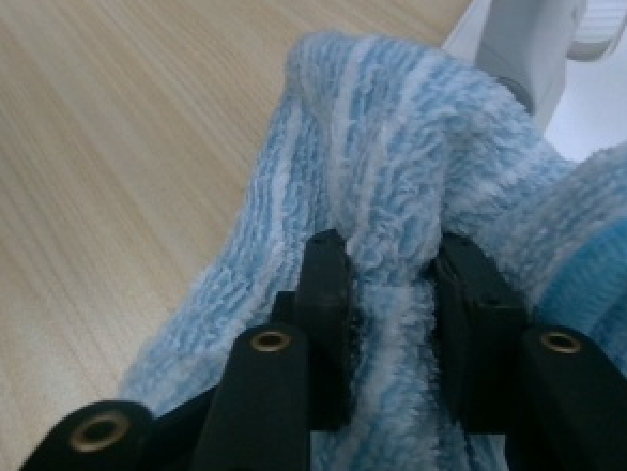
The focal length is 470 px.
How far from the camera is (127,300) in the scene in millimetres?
126

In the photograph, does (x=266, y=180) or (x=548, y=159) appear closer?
(x=548, y=159)

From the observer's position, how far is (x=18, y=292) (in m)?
0.129

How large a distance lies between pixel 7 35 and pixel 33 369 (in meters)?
0.127

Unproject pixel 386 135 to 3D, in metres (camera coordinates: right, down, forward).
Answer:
(0.014, -0.019, 0.089)

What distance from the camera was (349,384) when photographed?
8.0 cm

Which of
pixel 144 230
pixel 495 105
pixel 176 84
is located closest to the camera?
pixel 495 105

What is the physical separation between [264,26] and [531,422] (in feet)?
0.511

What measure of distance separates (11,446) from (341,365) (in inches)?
3.45

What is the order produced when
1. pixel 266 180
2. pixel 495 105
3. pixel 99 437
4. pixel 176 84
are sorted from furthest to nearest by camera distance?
pixel 176 84
pixel 266 180
pixel 495 105
pixel 99 437

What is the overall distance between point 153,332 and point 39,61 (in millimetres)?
114

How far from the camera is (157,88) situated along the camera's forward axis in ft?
0.524

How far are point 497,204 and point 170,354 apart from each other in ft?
0.243

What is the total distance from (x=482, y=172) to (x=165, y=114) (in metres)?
0.106

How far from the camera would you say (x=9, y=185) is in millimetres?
145

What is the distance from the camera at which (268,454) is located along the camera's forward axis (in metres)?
0.050

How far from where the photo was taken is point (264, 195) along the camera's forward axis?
0.365ft

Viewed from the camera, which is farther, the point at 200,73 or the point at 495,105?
the point at 200,73

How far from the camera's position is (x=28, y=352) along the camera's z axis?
0.121 m

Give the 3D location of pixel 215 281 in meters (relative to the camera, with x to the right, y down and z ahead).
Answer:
(-0.022, 0.010, 0.106)

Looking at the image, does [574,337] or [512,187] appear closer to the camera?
[574,337]

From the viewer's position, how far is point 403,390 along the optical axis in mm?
77

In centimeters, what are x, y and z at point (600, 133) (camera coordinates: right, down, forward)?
(8.9, -3.2, 13.8)
